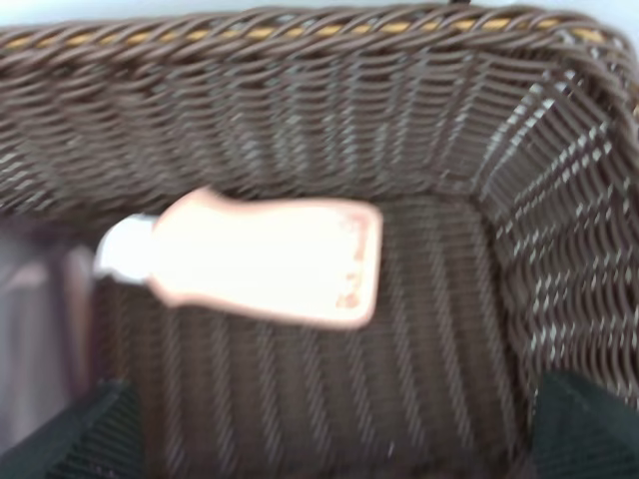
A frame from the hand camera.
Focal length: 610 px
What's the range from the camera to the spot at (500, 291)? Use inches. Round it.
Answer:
12 inches
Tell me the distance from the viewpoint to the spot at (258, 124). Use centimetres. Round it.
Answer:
26 centimetres
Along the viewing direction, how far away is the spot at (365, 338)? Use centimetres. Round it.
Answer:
31 centimetres
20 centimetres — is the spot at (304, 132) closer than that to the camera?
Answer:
No
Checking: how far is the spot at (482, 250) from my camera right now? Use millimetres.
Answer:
322 millimetres
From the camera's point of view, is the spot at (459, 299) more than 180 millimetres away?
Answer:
Yes
